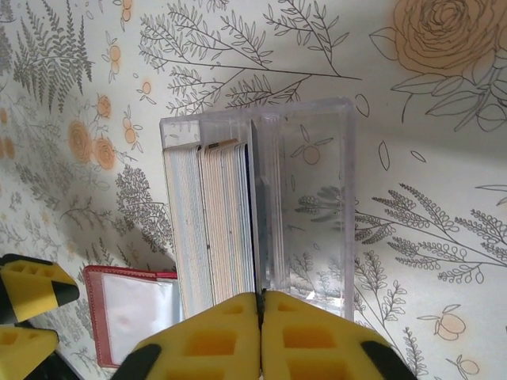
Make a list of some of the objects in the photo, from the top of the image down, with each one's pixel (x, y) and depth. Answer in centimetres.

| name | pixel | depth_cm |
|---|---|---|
| clear plastic box | [314, 140] | 15.5 |
| stack of cards | [208, 188] | 10.8 |
| red card holder | [95, 276] | 23.8 |

